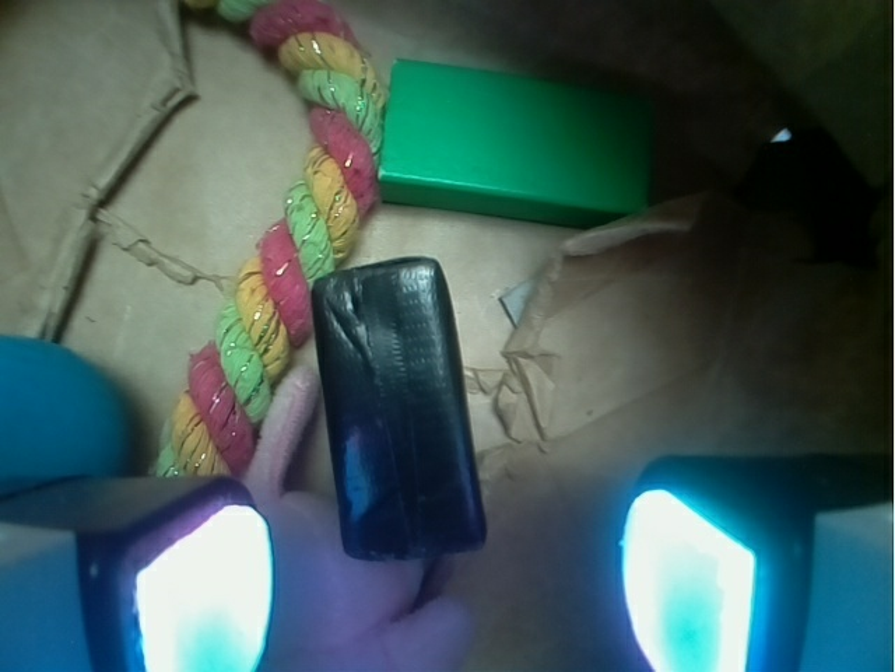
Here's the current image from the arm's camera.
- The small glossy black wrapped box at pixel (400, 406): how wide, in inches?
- roughly 0.8 in
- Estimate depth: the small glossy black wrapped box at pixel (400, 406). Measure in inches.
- roughly 2.7 in
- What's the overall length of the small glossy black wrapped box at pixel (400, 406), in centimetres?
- roughly 4.6 cm
